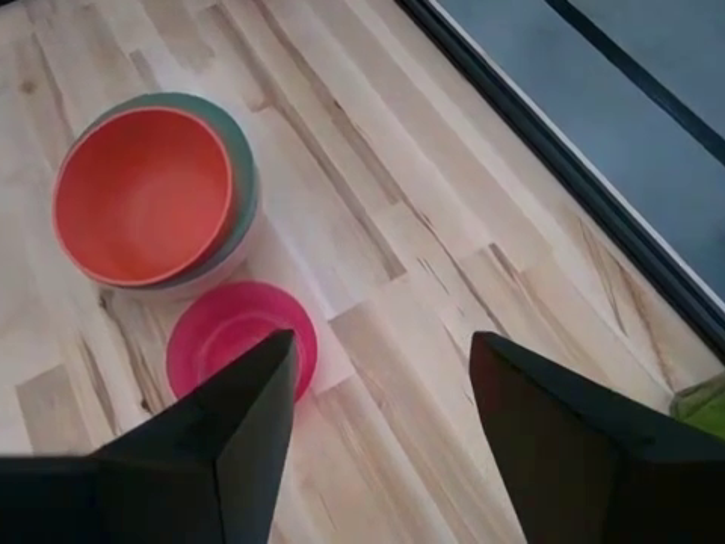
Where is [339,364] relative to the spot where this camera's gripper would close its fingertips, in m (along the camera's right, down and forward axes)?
(-0.026, 0.061, 0.310)

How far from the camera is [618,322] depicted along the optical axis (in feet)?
1.443

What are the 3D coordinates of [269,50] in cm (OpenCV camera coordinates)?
(-10.9, -25.9, 56.7)

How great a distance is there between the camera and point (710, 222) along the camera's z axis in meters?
1.427

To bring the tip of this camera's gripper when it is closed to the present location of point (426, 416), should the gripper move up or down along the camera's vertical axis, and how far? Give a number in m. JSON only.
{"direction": "down", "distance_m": 0.099}

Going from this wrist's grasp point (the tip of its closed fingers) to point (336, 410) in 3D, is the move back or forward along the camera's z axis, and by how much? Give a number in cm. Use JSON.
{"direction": "forward", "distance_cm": 29.5}

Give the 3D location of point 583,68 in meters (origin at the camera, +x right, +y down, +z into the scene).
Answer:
(0.738, -0.679, 1.666)

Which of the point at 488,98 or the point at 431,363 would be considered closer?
the point at 431,363

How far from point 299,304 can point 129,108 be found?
0.721 feet

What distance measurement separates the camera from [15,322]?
0.428 m

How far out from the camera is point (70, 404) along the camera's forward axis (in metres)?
0.400

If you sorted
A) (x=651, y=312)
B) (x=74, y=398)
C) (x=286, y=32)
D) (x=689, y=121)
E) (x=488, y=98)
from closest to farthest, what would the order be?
(x=74, y=398), (x=651, y=312), (x=488, y=98), (x=286, y=32), (x=689, y=121)

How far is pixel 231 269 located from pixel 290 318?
6.9cm

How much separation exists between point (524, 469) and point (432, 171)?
1.446 feet

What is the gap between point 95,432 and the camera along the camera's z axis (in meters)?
0.391

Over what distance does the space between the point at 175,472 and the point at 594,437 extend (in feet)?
0.170

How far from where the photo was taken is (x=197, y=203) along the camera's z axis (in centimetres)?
43.0

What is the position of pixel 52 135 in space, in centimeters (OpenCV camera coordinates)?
(-33.7, -14.9, 51.4)

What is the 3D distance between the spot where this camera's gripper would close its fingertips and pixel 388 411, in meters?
0.311

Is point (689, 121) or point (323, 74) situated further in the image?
point (689, 121)

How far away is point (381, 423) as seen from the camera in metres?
0.401

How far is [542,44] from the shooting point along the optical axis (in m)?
1.705

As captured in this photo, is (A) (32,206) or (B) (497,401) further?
(A) (32,206)

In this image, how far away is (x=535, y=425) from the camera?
8.0 centimetres

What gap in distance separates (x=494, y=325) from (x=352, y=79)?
31.4 cm

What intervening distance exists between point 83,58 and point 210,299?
0.377m

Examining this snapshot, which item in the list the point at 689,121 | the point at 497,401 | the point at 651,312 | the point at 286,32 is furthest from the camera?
the point at 689,121
